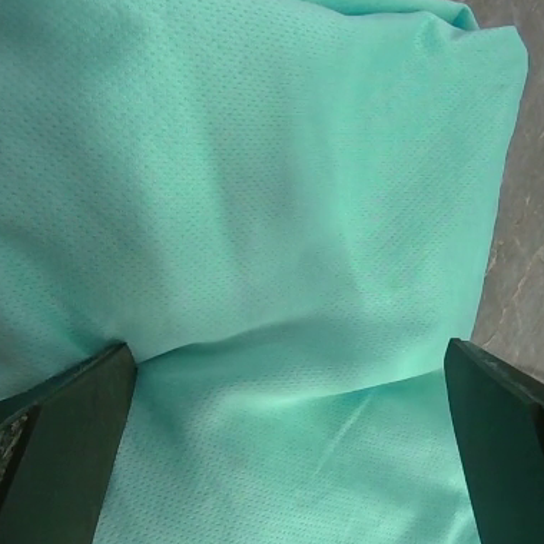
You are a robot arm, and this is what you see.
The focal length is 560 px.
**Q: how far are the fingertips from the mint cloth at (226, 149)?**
About 5.5cm.

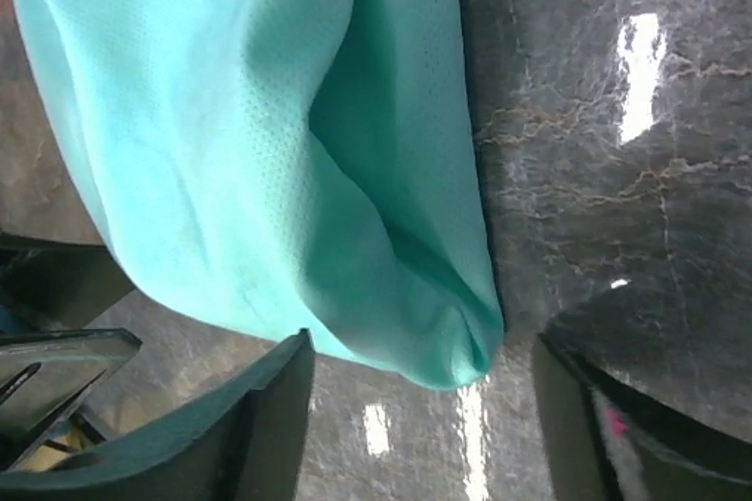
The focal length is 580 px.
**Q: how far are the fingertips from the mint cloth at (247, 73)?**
About 7.8cm.

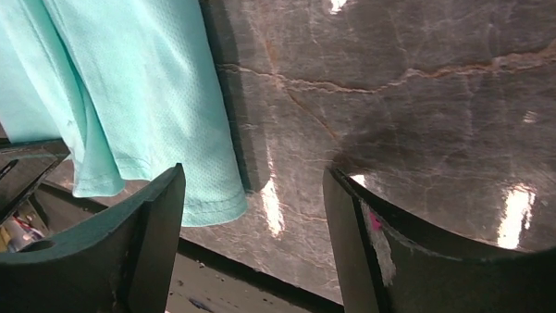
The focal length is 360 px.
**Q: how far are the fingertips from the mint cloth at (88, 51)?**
About 10.9cm.

